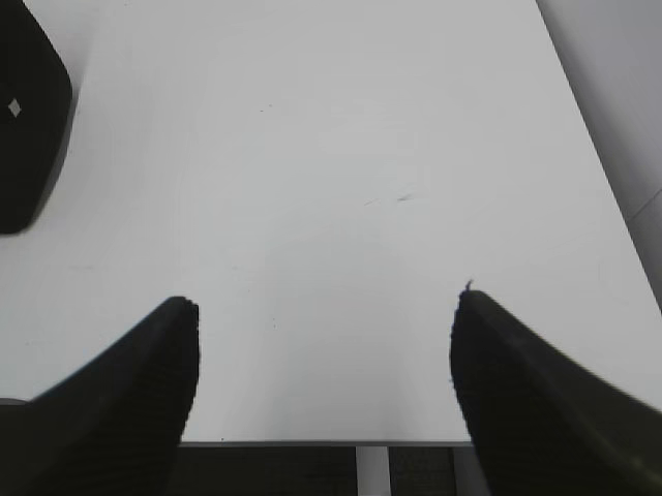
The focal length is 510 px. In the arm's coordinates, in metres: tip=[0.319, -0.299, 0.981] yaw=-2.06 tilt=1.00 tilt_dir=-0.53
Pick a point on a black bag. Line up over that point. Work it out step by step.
Black bag: pixel (31, 124)
Spot straight below the gripper: (300, 469)
Error right in the image ~ -0.202 m
Error up in the image ~ 0.230 m
Image right, in the arm's axes = (cos(yaw), sin(yaw)) = (cos(-2.06), sin(-2.06)) = (-0.470, -0.883)
Image up, in the arm's axes = (-sin(yaw), cos(yaw)) = (0.883, -0.470)
Move = error right * image right + error up * image up = -0.202 * (-0.470, -0.883) + 0.230 * (0.883, -0.470) = (0.298, 0.070) m
Goal = tip + move = (0.319, -0.299) + (0.298, 0.070) = (0.617, -0.229) m
Length of the move = sqrt(0.298**2 + 0.070**2) = 0.306 m
Lined up before the move (within 0.02 m)? 0.306 >= 0.02, so no
